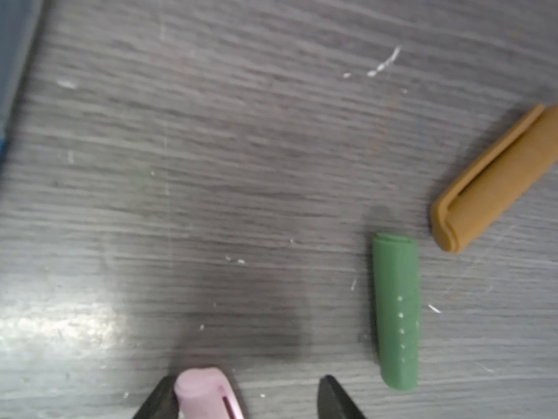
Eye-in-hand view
Sideways and up-down adjustment to point the claw at the green cap at x=397, y=275? Roughly is fine. Answer in a sentence.

The planar move that aligns the end effector with the green cap at x=397, y=275 is 47 mm right and 35 mm up.

How far in the gripper's pointing direction does the green cap at x=397, y=275 lie beyond the fingertips? Roughly is fine. Answer in a sentence.

The approach depth from the fingertips to the green cap at x=397, y=275 is about 13 mm.

Figure out the distance from the fingertips to the pink cap at x=203, y=390. Roughly is fine. Answer in a sentence.

The pink cap at x=203, y=390 is located 18 mm from the end effector's fingertips.

